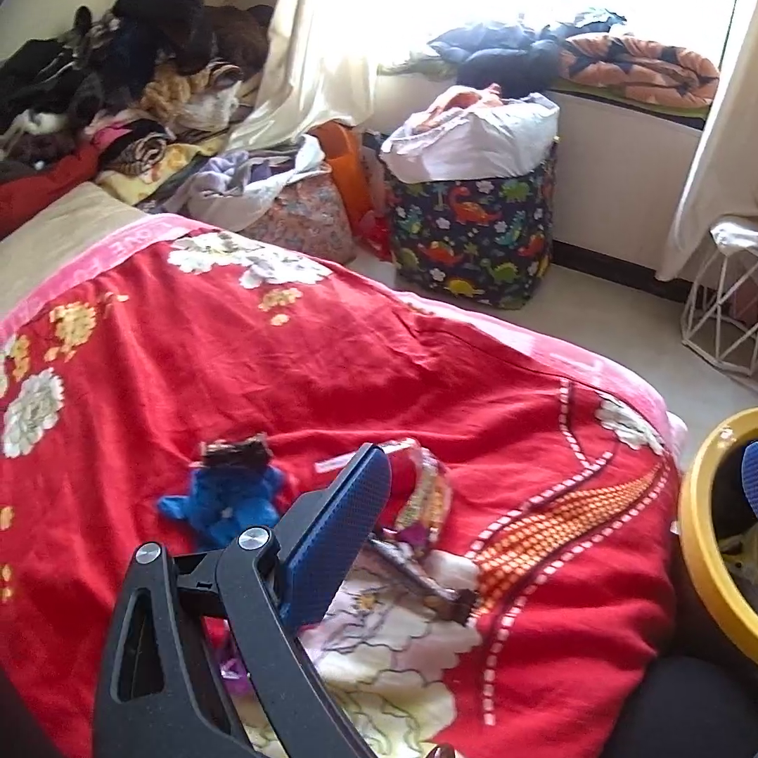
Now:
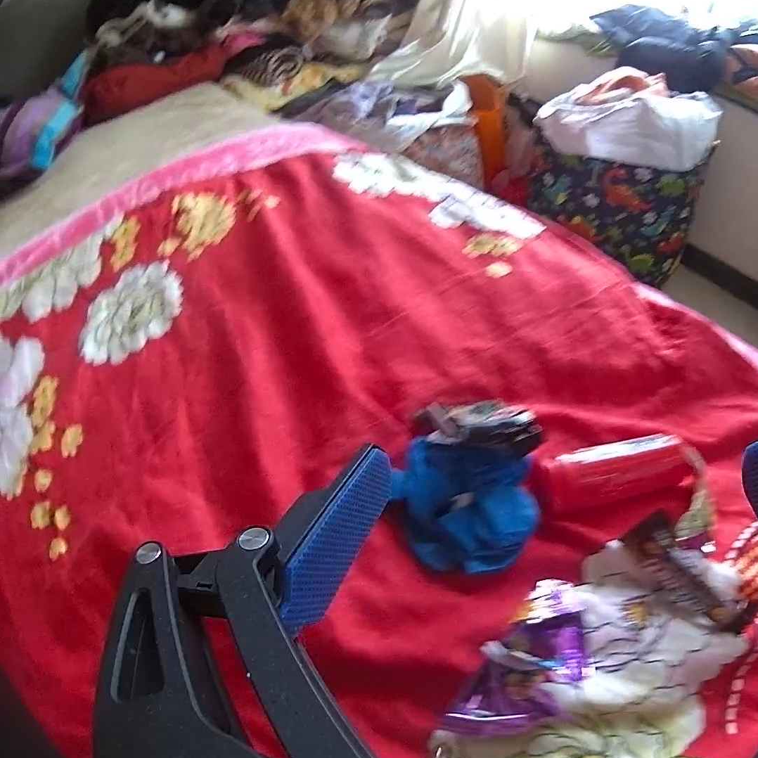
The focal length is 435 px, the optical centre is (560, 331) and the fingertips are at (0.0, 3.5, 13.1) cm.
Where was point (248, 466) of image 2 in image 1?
[100, 508]
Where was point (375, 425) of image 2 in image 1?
[173, 465]
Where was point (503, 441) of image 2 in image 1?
[240, 462]
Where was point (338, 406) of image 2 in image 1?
[151, 455]
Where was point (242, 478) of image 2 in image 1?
[97, 517]
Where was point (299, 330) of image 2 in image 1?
[131, 402]
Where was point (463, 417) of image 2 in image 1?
[213, 446]
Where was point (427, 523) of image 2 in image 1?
[202, 533]
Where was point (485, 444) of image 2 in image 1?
[224, 465]
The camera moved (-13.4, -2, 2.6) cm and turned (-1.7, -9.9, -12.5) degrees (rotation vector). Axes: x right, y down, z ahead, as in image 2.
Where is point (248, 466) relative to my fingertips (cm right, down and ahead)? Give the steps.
Match in image 1: (100, 508)
Lens distortion: too large to triangulate
Depth by eye ≈ 16.2 cm
Right of the camera ≈ -15.0 cm
Down from the camera ≈ 6.5 cm
From the fingertips = (right, down, depth) - fingertips = (-15.0, 6.5, 16.2) - (0.0, 3.5, 13.1) = (-15.0, 3.0, 3.1) cm
Between the fingers? no
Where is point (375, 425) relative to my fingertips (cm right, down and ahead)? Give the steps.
Match in image 1: (173, 465)
Lens distortion: too large to triangulate
Depth by eye ≈ 20.8 cm
Right of the camera ≈ -9.6 cm
Down from the camera ≈ 4.9 cm
From the fingertips = (right, down, depth) - fingertips = (-9.6, 4.9, 20.8) - (0.0, 3.5, 13.1) = (-9.6, 1.4, 7.7) cm
Between the fingers? no
